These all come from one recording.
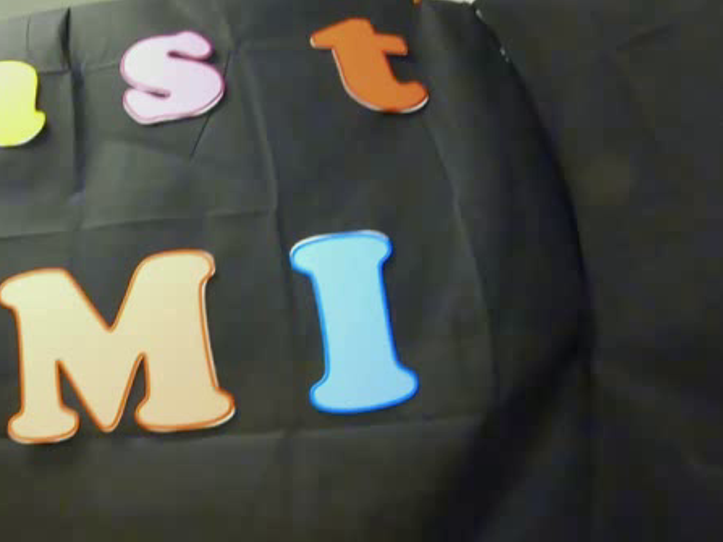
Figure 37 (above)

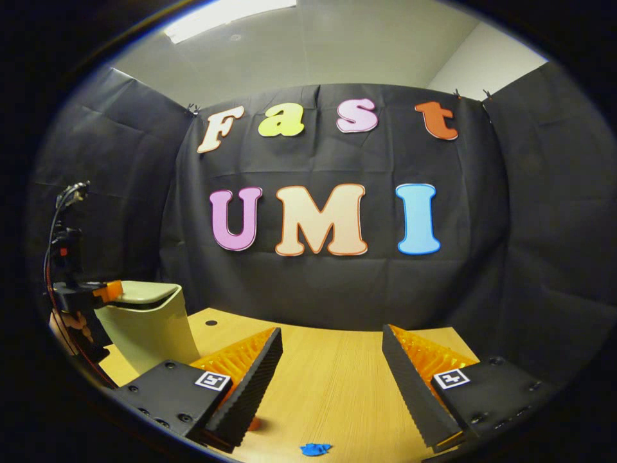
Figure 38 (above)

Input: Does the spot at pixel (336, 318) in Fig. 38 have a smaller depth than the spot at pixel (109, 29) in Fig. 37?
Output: Yep.
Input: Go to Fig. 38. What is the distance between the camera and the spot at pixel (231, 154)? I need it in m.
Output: 0.936
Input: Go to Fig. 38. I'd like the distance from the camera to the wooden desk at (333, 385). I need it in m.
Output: 0.367
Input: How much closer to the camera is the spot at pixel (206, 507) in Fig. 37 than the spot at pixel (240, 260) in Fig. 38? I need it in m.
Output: 0.196
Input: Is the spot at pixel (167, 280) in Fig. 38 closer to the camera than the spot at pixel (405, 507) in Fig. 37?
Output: Nope.
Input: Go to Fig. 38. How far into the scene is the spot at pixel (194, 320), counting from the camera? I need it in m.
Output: 0.704
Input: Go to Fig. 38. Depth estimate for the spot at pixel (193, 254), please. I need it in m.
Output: 0.923
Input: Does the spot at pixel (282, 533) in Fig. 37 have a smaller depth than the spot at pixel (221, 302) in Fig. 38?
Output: Yep.
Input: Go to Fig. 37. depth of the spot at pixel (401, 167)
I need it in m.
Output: 0.906
